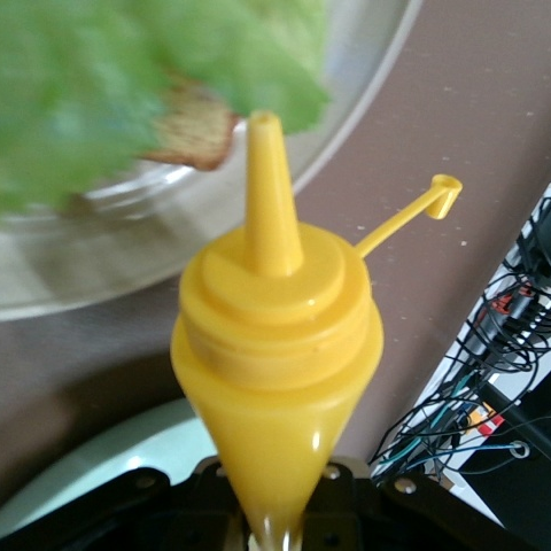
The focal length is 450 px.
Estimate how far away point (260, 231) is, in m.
0.079
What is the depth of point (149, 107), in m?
0.081
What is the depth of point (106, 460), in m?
0.183
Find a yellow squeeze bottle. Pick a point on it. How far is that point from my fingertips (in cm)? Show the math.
Where the fingertips would meet: pixel (292, 439), depth ≈ 16.4 cm
Yellow squeeze bottle: pixel (277, 344), depth ≈ 7.6 cm
Forward = object depth − fingertip depth = 7.6 − 16.4 = -8.8 cm
Right of the fingertips ≈ 0.3 cm
Down from the fingertips ≈ -4.8 cm
Distance = √(forward² + right² + down²) = √((-8.8)² + 0.3² + (-4.8)²) = 10.0 cm
